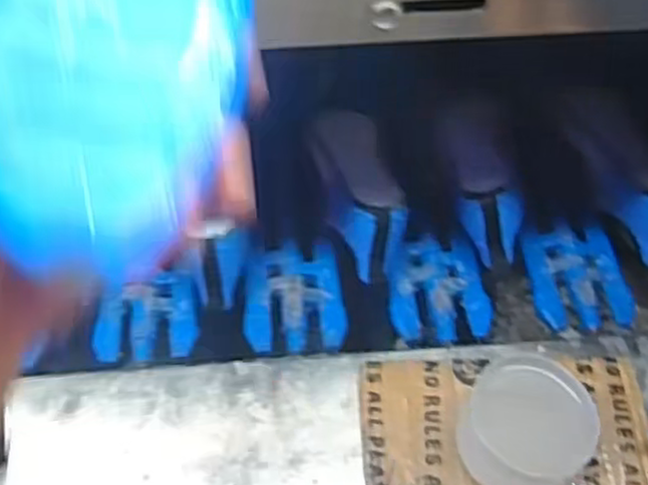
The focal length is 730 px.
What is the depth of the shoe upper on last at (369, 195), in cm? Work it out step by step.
Edge pixels: (321, 114), (385, 272)
True size ≈ 16.8 cm
Size in the image = √((385 - 321)² + (272 - 114)²) = 170 px
Depth = focal length · true size / size in the image = 730 · 16.8 / 170 = 72.1 cm
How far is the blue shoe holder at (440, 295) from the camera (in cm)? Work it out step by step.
Edge pixels: (453, 239), (453, 343)
True size ≈ 10.0 cm
Size in the image = 343 - 239 = 104 px
Depth = focal length · true size / size in the image = 730 · 10.0 / 104 = 70.2 cm
